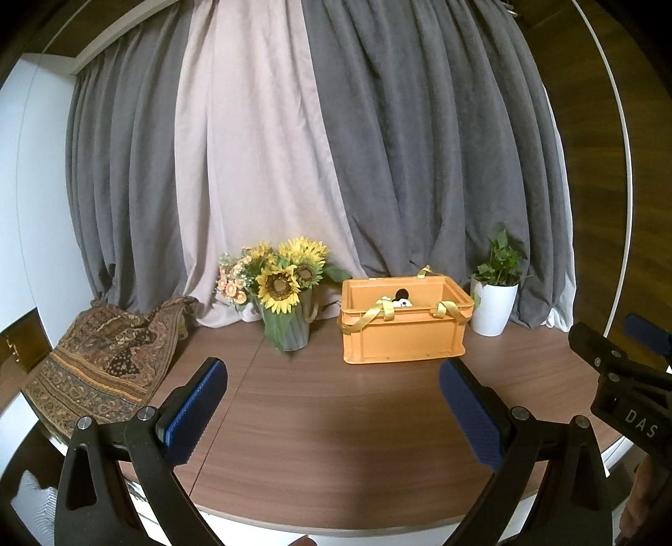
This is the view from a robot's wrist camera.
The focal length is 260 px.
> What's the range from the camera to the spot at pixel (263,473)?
31.3 cm
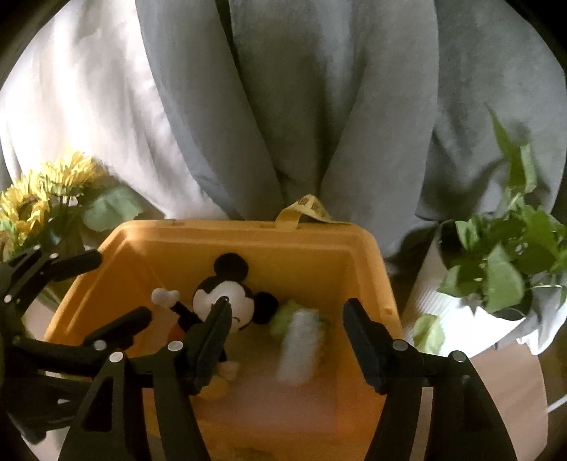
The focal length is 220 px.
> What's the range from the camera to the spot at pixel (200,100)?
16.1 cm
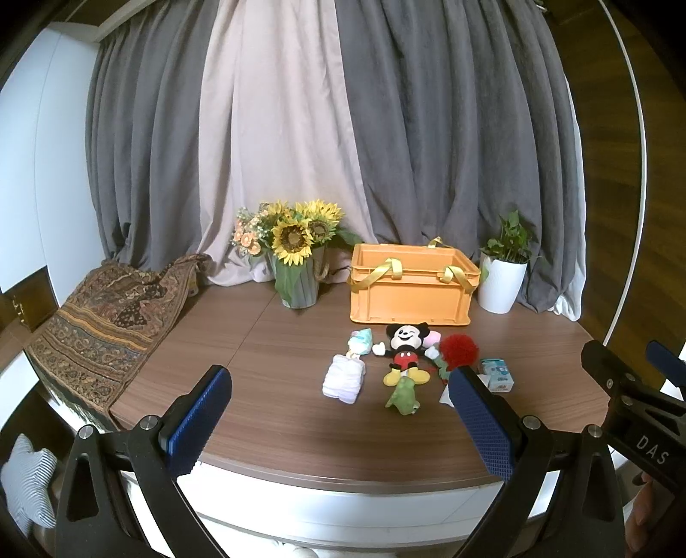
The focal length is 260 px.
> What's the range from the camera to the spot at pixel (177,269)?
67.6 cm
